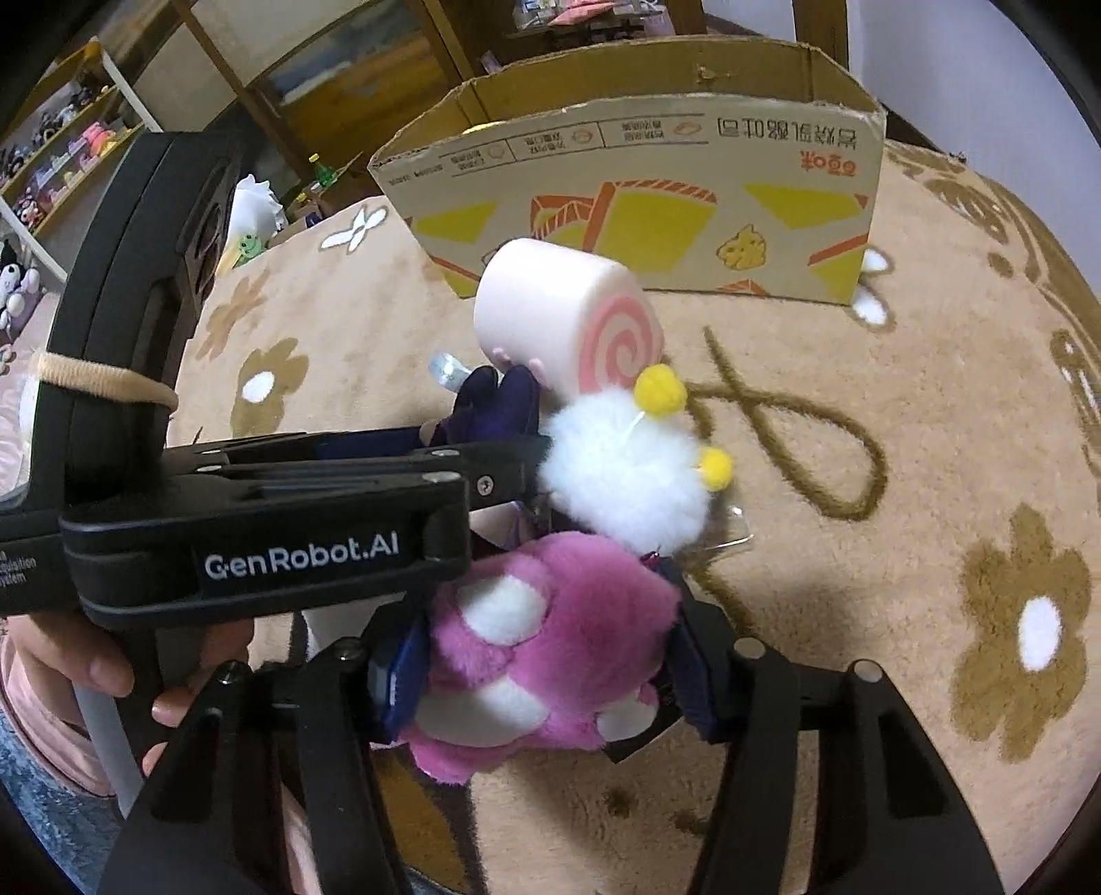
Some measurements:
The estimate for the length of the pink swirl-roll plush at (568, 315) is 0.072 m.
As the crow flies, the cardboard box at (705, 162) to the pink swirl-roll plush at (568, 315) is 0.090 m.
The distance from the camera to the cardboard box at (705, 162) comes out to 0.130 m.
